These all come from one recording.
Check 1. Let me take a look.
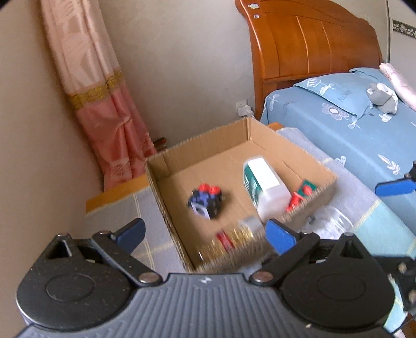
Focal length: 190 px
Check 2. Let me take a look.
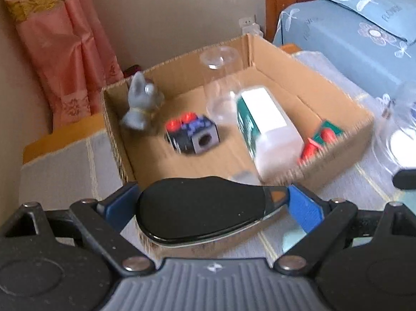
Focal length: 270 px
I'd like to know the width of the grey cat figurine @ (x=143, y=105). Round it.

0.04 m

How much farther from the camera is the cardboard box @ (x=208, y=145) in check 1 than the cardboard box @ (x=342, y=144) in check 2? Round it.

0.19 m

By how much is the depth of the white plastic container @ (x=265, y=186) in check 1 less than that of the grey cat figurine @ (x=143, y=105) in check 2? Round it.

0.07 m

